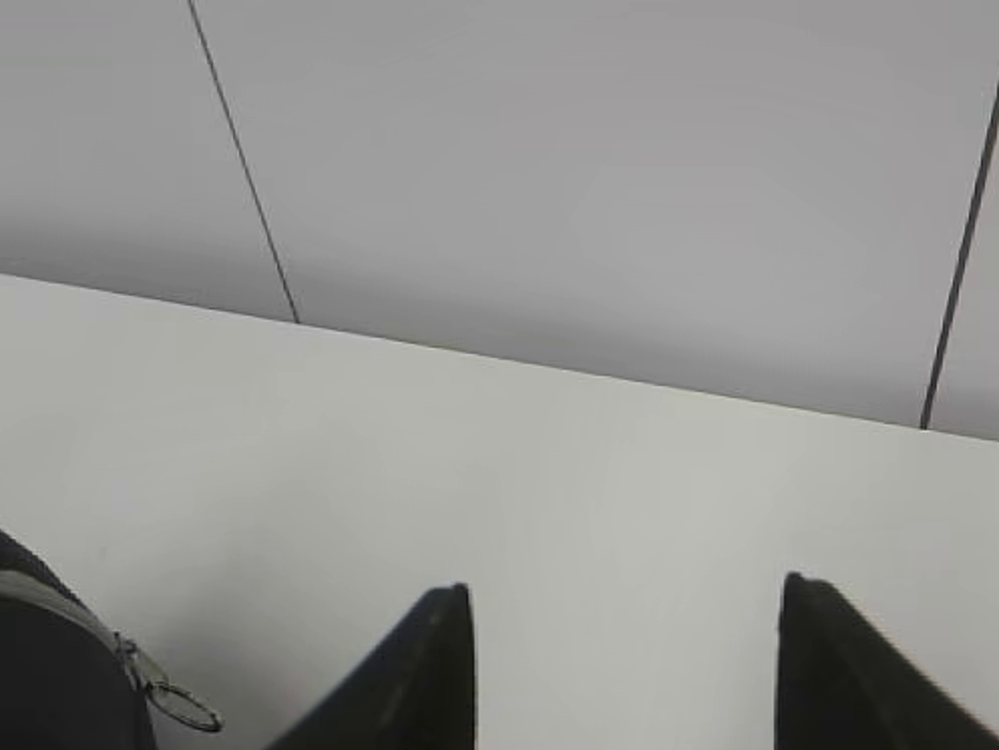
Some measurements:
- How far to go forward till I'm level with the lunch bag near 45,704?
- 4.2 inches
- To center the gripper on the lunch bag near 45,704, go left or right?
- left
